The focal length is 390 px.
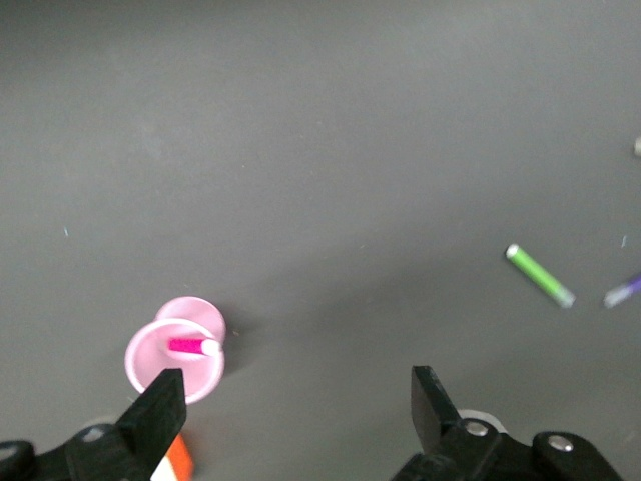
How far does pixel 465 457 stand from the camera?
0.092 metres

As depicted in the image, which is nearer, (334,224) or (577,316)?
(334,224)

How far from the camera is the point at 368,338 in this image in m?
0.518

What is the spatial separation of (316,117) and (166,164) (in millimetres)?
185

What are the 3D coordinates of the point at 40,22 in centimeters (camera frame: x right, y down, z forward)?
(-29.8, -23.4, 40.6)

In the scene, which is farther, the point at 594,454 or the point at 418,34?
the point at 418,34

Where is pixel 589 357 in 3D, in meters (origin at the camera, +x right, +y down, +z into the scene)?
(0.406, 0.171, 0.587)

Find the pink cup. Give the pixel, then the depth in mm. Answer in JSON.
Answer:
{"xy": [171, 360], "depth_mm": 439}

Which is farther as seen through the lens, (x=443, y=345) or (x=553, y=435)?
(x=443, y=345)

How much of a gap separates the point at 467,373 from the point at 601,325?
0.228 metres

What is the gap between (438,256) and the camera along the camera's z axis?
52.1cm

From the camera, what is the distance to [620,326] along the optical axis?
59.0 cm

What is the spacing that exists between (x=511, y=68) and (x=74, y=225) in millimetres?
574

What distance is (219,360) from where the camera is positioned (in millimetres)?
391

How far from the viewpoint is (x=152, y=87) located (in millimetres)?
433

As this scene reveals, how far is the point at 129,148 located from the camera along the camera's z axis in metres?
0.436

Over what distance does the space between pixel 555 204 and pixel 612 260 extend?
13.3 centimetres

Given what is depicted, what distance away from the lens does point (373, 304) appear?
51.3 centimetres
